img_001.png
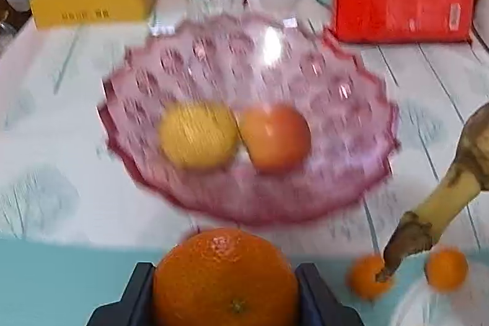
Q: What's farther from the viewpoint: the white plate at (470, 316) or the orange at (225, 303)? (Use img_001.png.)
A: Depth comparison of the white plate at (470, 316) and the orange at (225, 303): the farther is the white plate.
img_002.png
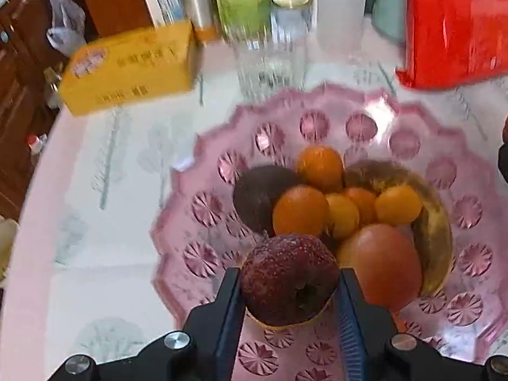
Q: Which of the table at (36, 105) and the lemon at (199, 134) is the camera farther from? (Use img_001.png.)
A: Of the table at (36, 105) and the lemon at (199, 134), the more remote from the camera is the table.
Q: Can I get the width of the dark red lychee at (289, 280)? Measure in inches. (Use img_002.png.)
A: Measured across, the dark red lychee at (289, 280) comes to 1.3 inches.
